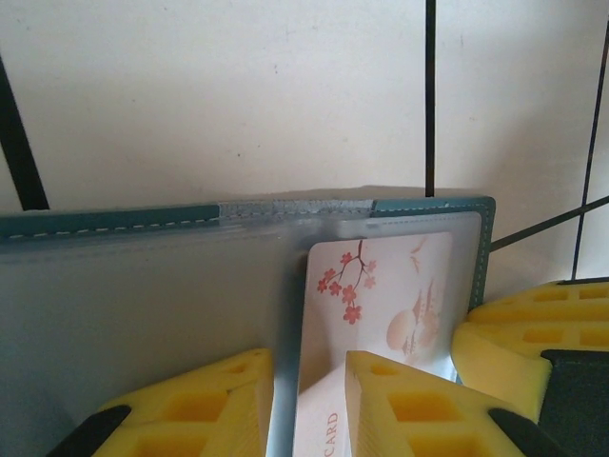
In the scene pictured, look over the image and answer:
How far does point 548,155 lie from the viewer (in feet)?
0.479

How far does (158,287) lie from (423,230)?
0.245ft

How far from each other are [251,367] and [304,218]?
36mm

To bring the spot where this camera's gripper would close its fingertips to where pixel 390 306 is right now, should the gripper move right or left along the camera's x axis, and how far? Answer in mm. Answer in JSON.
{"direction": "right", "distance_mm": 24}

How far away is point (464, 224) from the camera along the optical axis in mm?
123

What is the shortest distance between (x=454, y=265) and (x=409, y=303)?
2.3 cm

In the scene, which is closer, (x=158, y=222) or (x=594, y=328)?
(x=158, y=222)

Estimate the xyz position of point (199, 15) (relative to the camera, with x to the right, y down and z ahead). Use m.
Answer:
(-0.020, -0.042, 0.073)

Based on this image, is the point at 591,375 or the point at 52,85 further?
the point at 591,375

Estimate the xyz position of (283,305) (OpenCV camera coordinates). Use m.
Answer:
(-0.005, 0.018, 0.092)

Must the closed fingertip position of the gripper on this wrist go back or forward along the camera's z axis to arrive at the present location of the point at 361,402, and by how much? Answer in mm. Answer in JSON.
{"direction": "back", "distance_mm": 25}

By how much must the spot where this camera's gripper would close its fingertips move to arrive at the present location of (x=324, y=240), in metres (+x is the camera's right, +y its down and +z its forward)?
(0.004, -0.032, 0.000)

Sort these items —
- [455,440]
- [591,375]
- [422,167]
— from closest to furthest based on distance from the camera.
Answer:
[455,440] → [591,375] → [422,167]

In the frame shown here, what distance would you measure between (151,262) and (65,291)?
0.052 feet

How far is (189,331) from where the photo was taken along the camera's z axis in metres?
0.082

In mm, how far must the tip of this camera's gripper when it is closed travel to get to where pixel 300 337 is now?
8

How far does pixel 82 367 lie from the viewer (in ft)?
0.238

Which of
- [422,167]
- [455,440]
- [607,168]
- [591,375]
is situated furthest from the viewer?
[607,168]

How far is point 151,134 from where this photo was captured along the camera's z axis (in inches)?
2.91

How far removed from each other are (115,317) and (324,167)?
0.058 metres

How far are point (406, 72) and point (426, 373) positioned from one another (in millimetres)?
77

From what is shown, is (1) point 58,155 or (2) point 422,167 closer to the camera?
(1) point 58,155

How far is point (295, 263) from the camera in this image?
0.300ft

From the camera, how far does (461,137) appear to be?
11.9 centimetres

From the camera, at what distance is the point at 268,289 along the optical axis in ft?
0.295

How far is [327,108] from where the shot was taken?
0.303ft

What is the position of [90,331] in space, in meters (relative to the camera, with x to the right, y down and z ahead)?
(-0.041, 0.020, 0.072)
